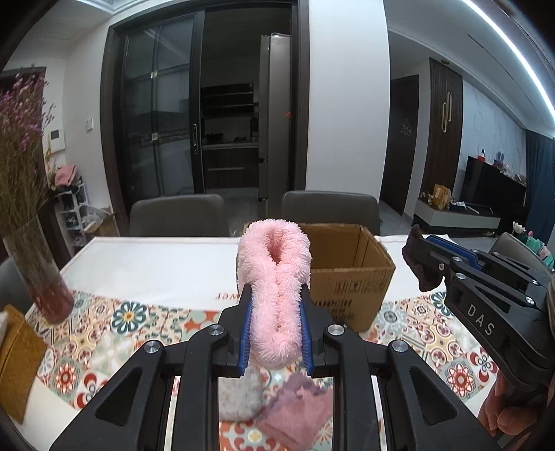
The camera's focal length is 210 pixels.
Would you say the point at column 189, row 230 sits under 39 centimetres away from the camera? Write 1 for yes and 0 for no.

0

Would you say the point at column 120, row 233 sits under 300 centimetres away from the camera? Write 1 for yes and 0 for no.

1

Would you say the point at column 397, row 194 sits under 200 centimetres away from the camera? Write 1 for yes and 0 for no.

0

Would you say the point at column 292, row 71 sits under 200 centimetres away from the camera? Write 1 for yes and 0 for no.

1

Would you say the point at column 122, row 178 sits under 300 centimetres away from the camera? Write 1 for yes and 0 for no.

1

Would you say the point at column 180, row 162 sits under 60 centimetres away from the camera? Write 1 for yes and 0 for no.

0

